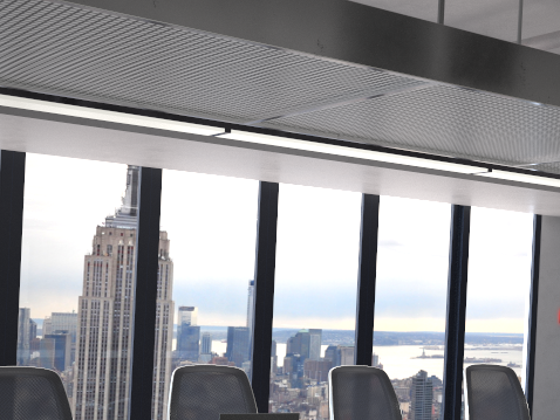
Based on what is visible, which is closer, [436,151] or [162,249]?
[436,151]

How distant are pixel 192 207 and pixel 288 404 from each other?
2045 millimetres

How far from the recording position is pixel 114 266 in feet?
29.0

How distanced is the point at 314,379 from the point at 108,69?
642 centimetres

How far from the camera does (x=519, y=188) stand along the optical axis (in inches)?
344

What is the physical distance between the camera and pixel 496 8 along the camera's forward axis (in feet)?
20.8

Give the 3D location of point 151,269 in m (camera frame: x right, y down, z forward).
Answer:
(-1.08, 0.51, 8.99)

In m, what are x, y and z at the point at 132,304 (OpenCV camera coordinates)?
(-1.23, 0.80, 8.90)

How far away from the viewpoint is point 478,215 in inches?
427

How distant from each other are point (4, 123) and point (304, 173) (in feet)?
8.55

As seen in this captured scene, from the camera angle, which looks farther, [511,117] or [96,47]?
[511,117]

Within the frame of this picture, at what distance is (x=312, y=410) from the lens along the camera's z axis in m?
9.77

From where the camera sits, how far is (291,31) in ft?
10.5

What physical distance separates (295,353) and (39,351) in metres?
2.39

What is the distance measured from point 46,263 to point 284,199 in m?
2.28

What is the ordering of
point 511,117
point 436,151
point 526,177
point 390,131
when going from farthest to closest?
point 526,177 → point 436,151 → point 390,131 → point 511,117

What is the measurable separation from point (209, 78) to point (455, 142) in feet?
5.04

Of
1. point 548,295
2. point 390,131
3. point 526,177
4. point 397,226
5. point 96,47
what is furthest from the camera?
point 548,295

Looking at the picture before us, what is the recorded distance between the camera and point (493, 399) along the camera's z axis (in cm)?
631

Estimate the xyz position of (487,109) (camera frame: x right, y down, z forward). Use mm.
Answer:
(811, -394, 4042)

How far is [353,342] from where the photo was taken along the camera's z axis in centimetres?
1003

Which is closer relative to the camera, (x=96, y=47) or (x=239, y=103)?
(x=96, y=47)

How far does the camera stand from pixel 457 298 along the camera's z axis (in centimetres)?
1069
